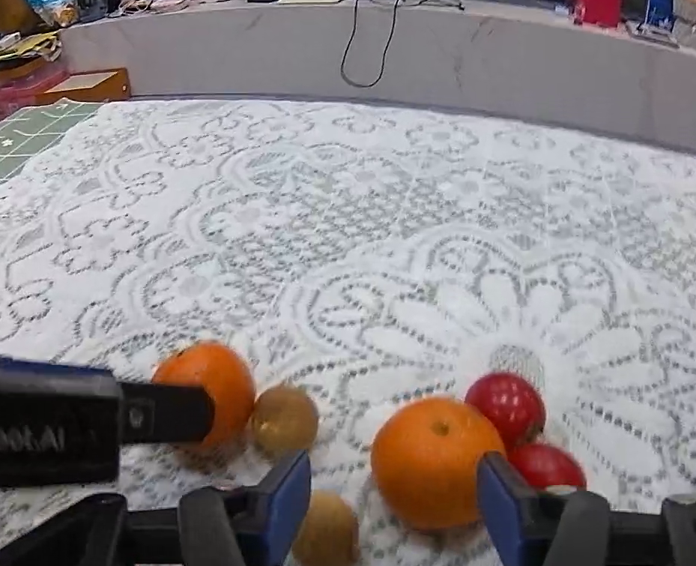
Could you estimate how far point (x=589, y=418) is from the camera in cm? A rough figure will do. ~22 cm
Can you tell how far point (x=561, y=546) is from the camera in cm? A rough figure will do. ~7 cm
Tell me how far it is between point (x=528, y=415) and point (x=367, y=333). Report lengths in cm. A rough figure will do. ~10 cm
